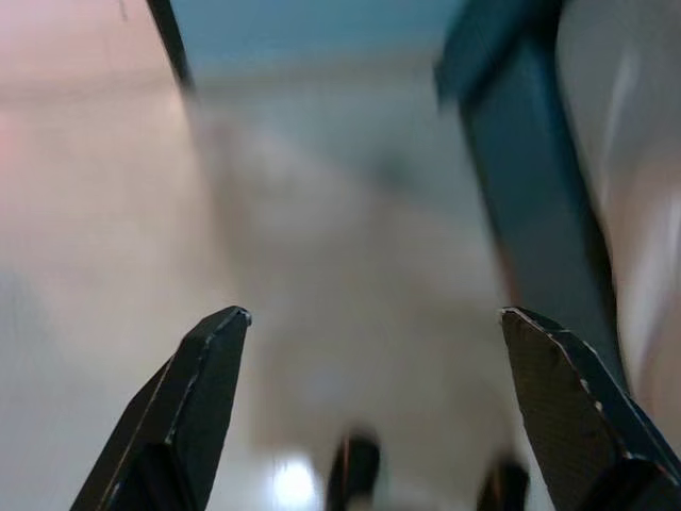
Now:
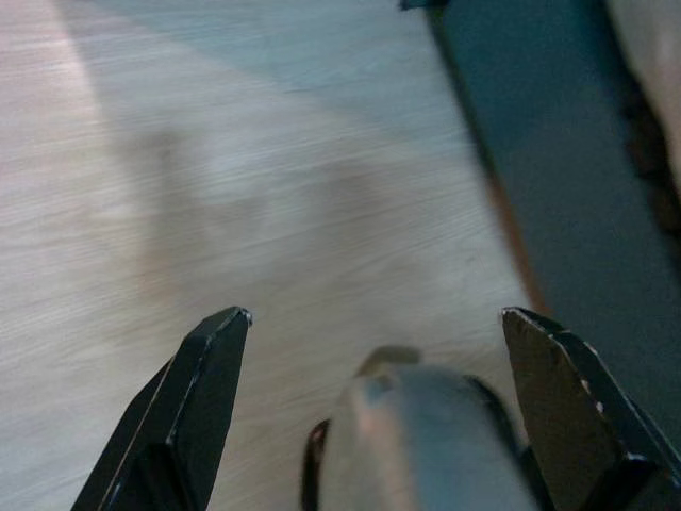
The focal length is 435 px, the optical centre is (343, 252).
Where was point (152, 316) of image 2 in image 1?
hidden
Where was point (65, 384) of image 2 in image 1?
hidden
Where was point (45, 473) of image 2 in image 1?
hidden
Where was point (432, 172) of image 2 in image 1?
[452, 245]
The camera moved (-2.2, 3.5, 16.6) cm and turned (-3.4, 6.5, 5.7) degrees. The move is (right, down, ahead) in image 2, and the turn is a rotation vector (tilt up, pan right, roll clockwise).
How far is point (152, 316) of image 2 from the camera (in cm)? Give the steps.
In image 1: hidden, so can't triangulate
Estimated depth ≈ 45.2 cm
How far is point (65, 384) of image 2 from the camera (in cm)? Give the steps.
In image 1: hidden, so can't triangulate
Estimated depth ≈ 42.1 cm
